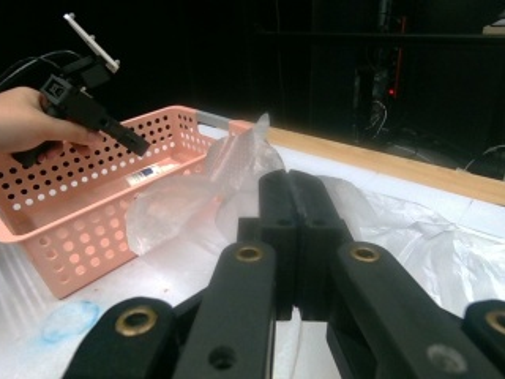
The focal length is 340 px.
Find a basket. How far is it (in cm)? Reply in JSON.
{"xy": [52, 204], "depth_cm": 47.1}
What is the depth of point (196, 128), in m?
0.53
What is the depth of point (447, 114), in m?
1.72
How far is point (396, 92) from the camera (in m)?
1.95
